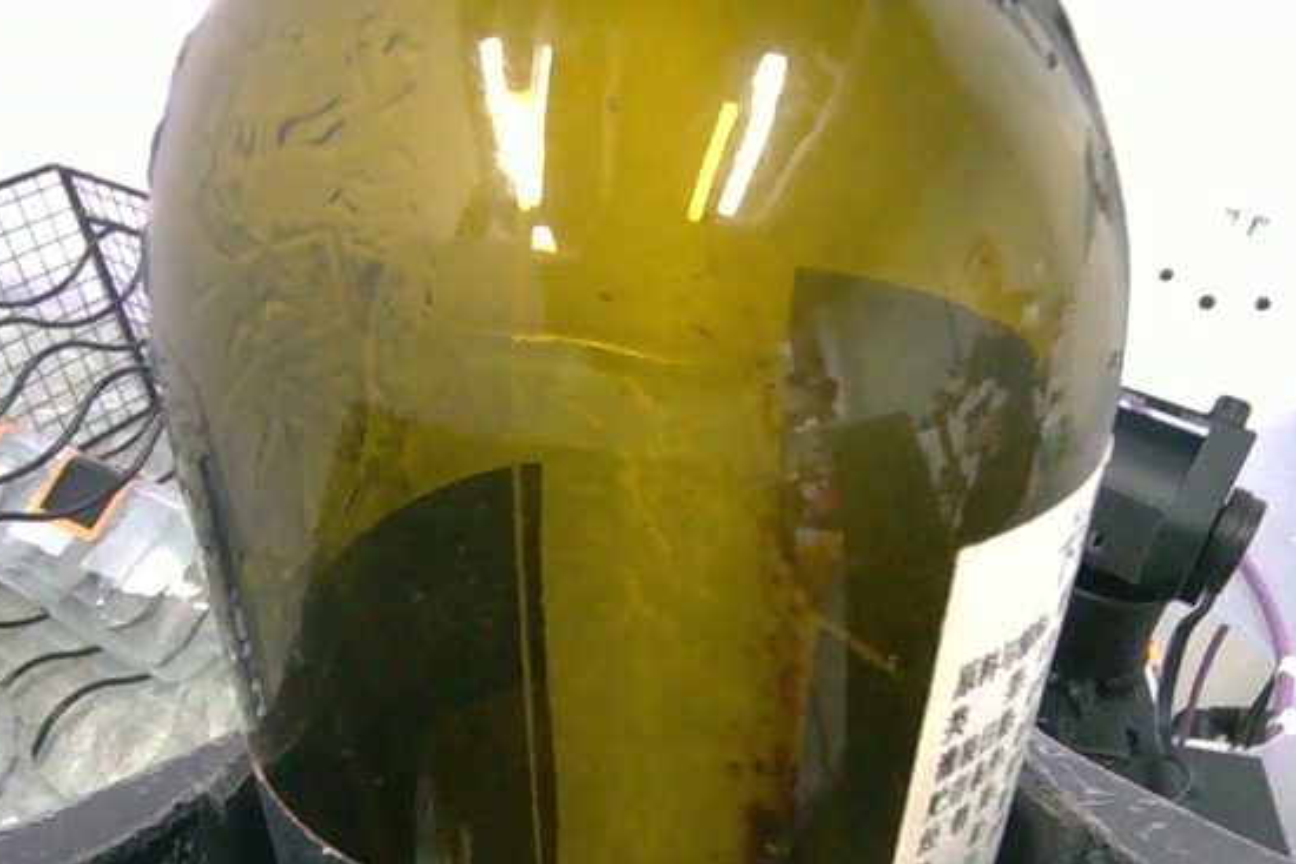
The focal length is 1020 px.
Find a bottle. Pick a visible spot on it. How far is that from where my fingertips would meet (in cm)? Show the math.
Where the fingertips would meet: at (655, 691), depth ≈ 14.9 cm
Bottle: at (639, 281), depth ≈ 5.8 cm
Ahead = object depth - fingertip depth = 5.8 - 14.9 = -9.1 cm
Right of the fingertips ≈ 0.3 cm
Down from the fingertips ≈ -3.4 cm
Distance = √(ahead² + right² + down²) = √((-9.1)² + 0.3² + (-3.4)²) = 9.7 cm
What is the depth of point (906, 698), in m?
0.07
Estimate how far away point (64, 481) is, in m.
0.43
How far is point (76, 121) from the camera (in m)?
0.66
